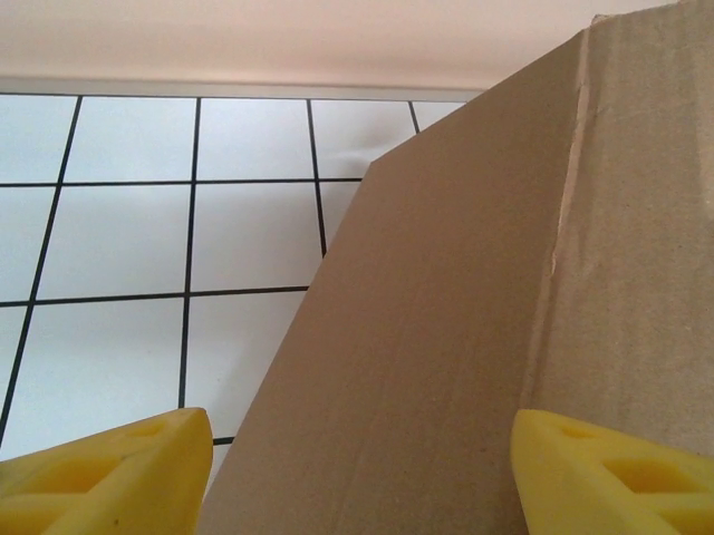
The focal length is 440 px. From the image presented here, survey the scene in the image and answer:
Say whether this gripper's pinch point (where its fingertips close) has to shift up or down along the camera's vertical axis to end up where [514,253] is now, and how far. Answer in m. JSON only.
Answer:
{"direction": "up", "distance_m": 0.040}

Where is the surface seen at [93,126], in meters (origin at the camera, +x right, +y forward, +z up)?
(-0.221, 0.369, 0.121)

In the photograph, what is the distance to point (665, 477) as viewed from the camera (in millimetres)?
70

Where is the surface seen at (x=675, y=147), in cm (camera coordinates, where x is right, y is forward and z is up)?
(10.5, 14.3, 4.0)

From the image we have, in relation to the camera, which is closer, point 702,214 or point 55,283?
point 702,214

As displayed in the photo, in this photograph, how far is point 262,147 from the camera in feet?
1.250

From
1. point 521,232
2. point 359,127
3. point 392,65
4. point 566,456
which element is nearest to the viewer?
point 566,456

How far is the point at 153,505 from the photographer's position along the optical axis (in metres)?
0.069

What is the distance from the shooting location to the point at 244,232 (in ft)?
1.113

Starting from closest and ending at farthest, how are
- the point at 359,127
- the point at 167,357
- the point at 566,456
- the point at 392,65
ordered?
1. the point at 566,456
2. the point at 167,357
3. the point at 359,127
4. the point at 392,65

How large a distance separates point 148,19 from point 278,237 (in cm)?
22.6

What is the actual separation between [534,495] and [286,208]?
299 millimetres

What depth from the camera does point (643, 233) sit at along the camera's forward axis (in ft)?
0.433

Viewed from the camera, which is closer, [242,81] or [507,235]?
[507,235]

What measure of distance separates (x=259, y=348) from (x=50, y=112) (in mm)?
278

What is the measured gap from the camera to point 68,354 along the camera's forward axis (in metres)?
0.279

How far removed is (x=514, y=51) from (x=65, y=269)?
448 mm

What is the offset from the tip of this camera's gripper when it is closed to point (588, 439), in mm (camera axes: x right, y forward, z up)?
(39, -18, 5)

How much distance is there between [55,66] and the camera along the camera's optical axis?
0.396m

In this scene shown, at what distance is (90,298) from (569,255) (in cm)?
29.6

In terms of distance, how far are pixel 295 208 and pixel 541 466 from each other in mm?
299

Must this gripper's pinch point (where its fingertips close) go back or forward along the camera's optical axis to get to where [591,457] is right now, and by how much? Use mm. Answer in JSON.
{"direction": "back", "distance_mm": 24}

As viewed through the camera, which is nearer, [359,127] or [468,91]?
[359,127]

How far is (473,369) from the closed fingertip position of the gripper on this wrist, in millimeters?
60

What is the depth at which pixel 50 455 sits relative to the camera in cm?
7.0

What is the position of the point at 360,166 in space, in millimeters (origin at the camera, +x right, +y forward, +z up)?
(5, 385, 90)

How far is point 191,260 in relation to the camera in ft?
1.057
